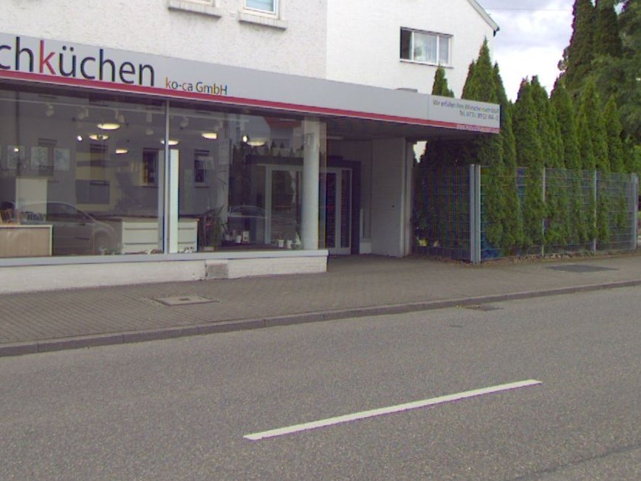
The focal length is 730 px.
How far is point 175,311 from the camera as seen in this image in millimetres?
9212

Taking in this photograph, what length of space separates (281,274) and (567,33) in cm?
2054

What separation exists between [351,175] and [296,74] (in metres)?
6.13

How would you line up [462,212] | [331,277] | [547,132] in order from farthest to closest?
[547,132], [462,212], [331,277]

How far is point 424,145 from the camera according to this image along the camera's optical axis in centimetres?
1857

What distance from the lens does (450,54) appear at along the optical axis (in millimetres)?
34823

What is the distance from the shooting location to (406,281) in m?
12.8

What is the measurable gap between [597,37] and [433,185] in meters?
14.2

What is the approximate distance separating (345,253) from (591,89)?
13172mm

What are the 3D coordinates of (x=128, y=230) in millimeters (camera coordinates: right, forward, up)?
(-3501, 12995, 154)

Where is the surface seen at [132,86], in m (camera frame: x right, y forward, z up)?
(-2.83, 10.61, 2.23)

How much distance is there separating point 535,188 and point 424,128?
3123 millimetres

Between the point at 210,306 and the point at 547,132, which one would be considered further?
the point at 547,132

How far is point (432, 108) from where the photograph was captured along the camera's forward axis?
1533 cm

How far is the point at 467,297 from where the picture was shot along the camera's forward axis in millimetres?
12035

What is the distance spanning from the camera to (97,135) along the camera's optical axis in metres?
21.2

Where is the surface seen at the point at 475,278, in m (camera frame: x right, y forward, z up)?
(2.67, 13.71, -0.63)

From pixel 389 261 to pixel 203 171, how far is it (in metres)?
4.47

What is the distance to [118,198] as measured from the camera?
20.1 metres

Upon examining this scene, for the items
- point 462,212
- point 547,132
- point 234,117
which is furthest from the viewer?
point 547,132

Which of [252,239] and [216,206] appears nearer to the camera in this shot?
[252,239]

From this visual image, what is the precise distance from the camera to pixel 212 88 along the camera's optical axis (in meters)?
11.6

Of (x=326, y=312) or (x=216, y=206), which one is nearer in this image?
(x=326, y=312)
